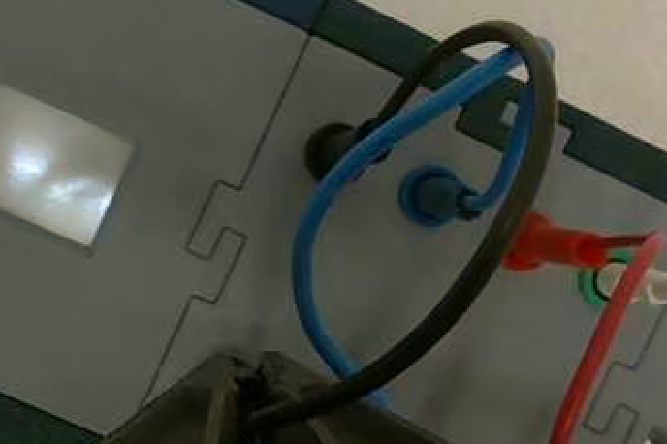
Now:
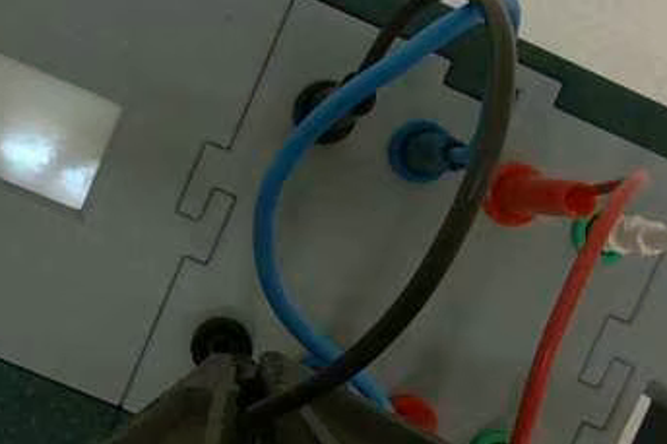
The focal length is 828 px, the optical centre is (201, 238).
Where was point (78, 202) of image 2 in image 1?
[87, 239]
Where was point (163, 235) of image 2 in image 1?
[172, 274]
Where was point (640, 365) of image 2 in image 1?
[645, 411]
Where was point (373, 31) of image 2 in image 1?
[393, 79]
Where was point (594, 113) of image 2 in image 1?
[600, 159]
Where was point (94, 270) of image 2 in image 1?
[101, 307]
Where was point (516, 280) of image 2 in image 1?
[523, 324]
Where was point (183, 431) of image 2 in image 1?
on the gripper
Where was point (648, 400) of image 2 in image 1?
out of view
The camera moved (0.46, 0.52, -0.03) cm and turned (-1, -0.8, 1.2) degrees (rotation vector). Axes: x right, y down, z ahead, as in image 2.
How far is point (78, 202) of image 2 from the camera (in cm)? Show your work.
Match in image 1: (87, 239)
Lens distortion: small
Corrected for the turn = (87, 239) rotated by (1, 0.8, -1.2) degrees = (99, 227)
Disparity in y = 227 - 202 = 25 px
Pixels from centre = 227 - 238 = -11 px
Depth = (focal length * move down - pixels from centre * move ahead) / disparity = (828 * 0.52 - (-11) * (-0.03)) / 25 = (430.56 - 0.33) / 25 = 430.23 / 25 = 17.2 cm
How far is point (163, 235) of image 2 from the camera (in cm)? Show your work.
Match in image 1: (172, 274)
Lens distortion: small
Corrected for the turn = (172, 274) rotated by (1, 0.8, -1.2) degrees = (184, 260)
Disparity in y = 260 - 235 = 25 px
Pixels from centre = 260 - 238 = 22 px
Depth = (focal length * move down - pixels from centre * move ahead) / disparity = (828 * 0.52 - 22 * (-0.03)) / 25 = (430.56 - (-0.66)) / 25 = 431.22 / 25 = 17.2 cm
